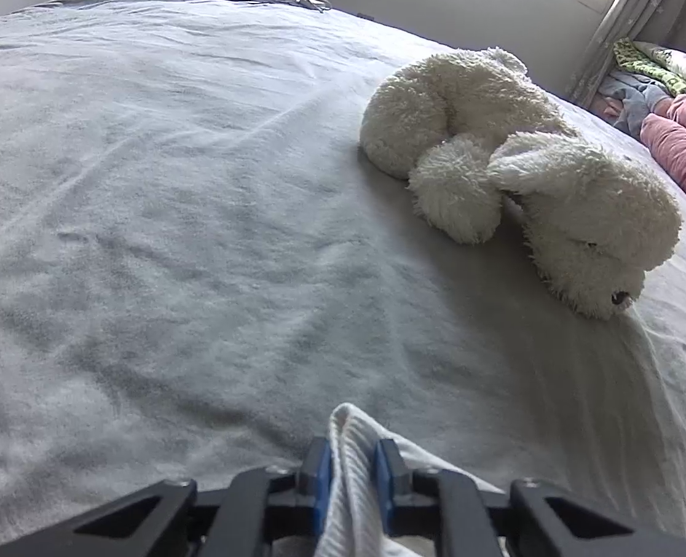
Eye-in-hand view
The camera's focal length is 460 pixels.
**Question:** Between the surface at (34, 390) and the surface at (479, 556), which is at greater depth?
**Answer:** The surface at (34, 390).

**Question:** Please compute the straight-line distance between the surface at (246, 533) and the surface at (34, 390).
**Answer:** 125 mm.

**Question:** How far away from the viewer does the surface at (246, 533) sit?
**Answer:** 69 mm.

